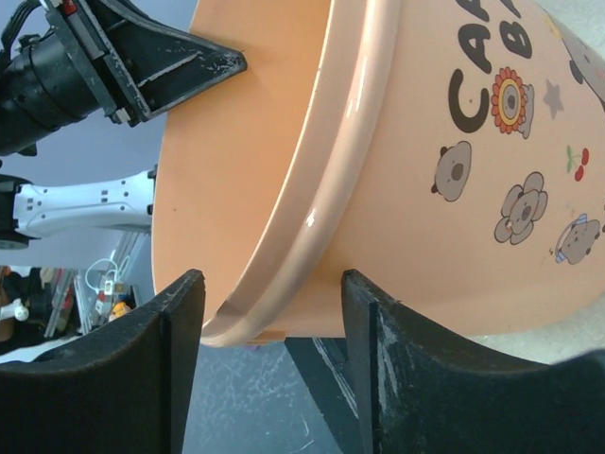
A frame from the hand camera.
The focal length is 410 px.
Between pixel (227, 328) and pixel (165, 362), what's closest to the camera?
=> Pixel (165, 362).
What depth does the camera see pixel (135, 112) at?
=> 28.1 cm.
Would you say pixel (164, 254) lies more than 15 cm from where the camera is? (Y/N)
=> Y.
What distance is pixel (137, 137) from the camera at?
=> 76.9 cm.
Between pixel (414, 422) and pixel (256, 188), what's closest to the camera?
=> Pixel (414, 422).
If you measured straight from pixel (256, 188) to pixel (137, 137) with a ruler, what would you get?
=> 55.0 cm.
